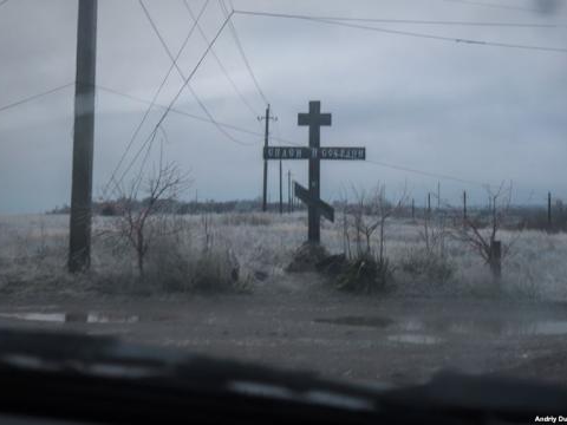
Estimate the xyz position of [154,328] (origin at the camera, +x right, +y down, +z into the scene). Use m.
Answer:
(-1.69, 1.52, 11.64)

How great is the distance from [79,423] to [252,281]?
13.2m

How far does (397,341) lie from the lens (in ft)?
34.9

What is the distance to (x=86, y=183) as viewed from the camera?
1695cm

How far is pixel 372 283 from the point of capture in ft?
51.7

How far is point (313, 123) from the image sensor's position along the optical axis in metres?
19.3

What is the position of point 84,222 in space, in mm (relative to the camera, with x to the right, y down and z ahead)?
(-3756, 190, 16811)

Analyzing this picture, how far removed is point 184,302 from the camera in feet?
48.2

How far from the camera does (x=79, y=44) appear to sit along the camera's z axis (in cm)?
1711

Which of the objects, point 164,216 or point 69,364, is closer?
point 69,364

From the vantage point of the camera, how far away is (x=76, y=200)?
1688 centimetres

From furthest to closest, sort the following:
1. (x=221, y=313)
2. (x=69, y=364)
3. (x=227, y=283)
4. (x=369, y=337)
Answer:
1. (x=227, y=283)
2. (x=221, y=313)
3. (x=369, y=337)
4. (x=69, y=364)

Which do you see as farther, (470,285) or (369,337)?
(470,285)

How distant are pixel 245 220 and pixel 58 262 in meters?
23.3

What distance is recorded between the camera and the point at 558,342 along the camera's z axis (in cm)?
1044

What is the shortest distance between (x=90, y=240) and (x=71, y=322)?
5.01 meters

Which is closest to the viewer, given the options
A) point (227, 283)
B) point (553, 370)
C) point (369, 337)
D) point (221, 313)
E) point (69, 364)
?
point (69, 364)

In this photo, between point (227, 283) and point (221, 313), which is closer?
point (221, 313)

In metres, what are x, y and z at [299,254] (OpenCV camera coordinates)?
(0.32, 0.85, 17.83)

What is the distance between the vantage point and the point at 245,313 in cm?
1332

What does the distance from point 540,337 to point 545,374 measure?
298 centimetres

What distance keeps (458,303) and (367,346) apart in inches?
199

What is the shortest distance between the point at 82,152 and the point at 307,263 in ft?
15.8
